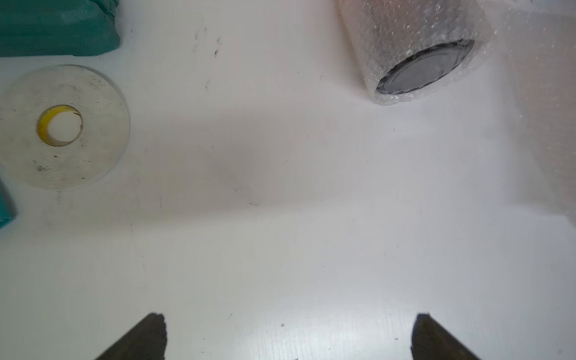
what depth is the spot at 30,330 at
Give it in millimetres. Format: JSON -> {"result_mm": 224}
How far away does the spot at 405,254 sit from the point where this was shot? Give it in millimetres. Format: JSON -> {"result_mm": 277}
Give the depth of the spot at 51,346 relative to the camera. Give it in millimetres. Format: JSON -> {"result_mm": 223}
